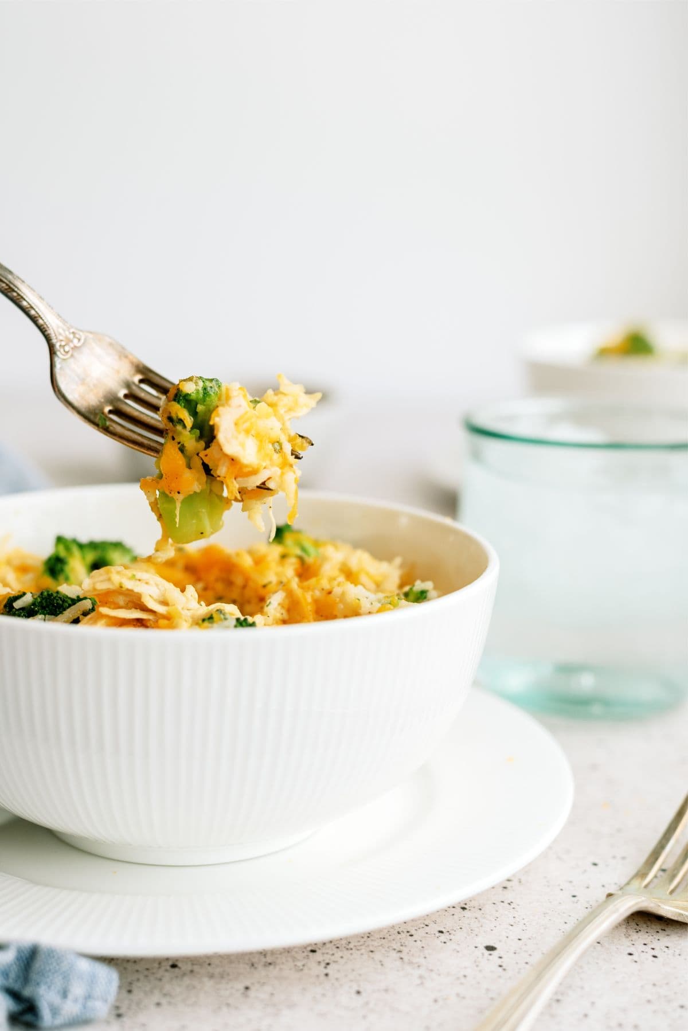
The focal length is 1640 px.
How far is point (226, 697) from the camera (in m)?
0.35
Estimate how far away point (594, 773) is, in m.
0.48
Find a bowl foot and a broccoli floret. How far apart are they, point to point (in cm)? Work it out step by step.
Bowl foot: pixel (180, 854), depth ≈ 38.6 cm
Broccoli floret: pixel (83, 558), depth ≈ 46.9 cm
Difference across the image ≈ 7.6 cm
Depth difference = 46.9 − 38.6 = 8.3 cm
Total distance = √(difference across the image² + depth difference²) = √(7.6² + 8.3²) = 11.3 cm
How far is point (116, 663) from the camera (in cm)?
35.0
